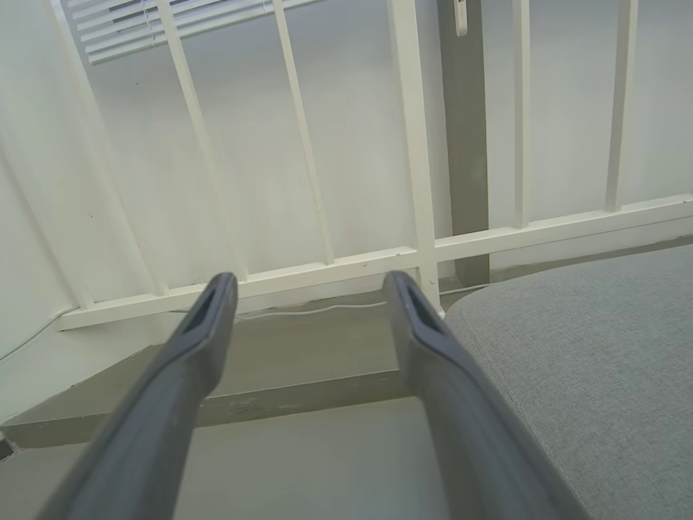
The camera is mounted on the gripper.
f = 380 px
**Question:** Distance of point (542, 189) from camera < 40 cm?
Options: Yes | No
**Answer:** No

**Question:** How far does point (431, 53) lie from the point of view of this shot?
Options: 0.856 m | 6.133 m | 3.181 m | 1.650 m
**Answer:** 0.856 m

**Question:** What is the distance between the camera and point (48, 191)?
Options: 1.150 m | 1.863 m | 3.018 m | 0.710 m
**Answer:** 0.710 m

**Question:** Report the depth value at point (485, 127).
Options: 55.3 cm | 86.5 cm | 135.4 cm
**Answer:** 86.5 cm

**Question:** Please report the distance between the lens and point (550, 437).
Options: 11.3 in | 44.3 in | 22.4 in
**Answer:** 11.3 in

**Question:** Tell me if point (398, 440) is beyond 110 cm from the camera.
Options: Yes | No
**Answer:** No

